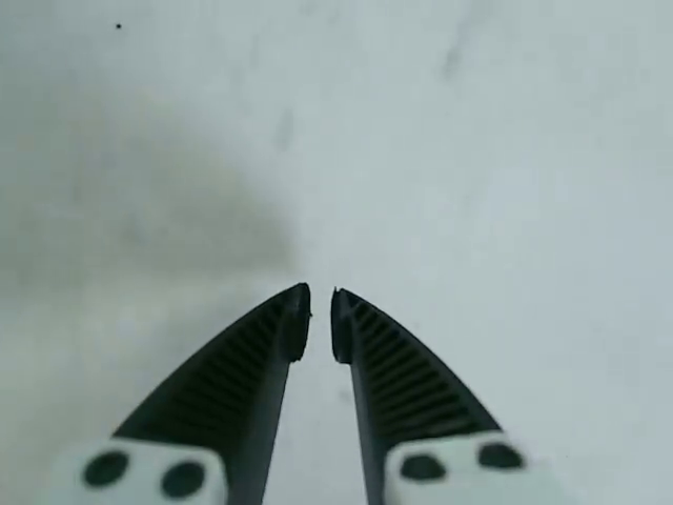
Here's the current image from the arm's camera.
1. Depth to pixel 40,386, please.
approx. 14.0cm
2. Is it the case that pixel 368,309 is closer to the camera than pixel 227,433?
no
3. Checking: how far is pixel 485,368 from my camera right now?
approx. 18.6cm
